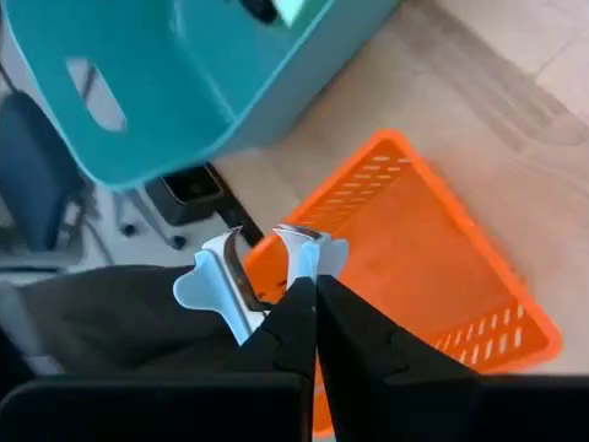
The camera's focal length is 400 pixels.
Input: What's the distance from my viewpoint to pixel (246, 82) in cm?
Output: approx. 28.6 centimetres
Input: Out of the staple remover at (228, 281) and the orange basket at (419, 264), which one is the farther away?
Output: the orange basket
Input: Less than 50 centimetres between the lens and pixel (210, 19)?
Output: yes
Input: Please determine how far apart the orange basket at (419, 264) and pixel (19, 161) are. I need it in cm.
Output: approx. 141.9 centimetres
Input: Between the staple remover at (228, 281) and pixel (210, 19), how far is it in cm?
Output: approx. 23.9 centimetres
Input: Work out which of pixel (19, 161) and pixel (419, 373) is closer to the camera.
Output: pixel (419, 373)
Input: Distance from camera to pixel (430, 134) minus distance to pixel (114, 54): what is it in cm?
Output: approx. -4.6 centimetres
